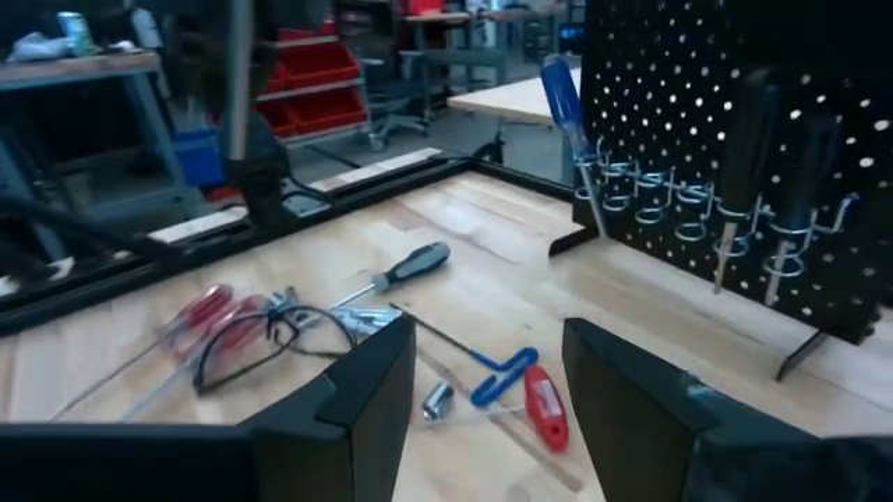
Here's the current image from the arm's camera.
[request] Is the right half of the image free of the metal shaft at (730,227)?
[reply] no
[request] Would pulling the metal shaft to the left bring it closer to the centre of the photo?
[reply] yes
